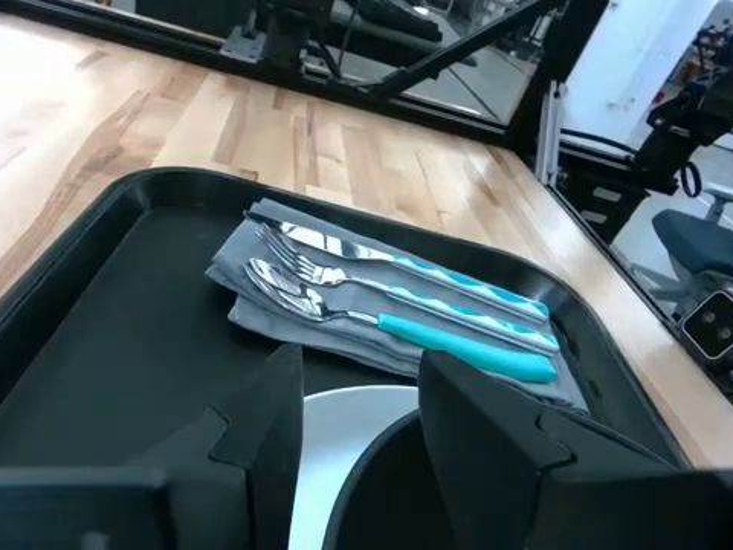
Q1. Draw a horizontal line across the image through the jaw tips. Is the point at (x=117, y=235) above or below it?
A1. Above.

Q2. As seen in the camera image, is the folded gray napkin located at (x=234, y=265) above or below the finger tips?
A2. Above.

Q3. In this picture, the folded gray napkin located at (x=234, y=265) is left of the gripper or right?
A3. Left.

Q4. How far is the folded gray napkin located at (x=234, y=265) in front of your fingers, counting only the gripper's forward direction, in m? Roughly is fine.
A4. Around 0.19 m.

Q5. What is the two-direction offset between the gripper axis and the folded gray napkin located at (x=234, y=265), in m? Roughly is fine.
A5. Left: 0.06 m, down: 0.04 m.

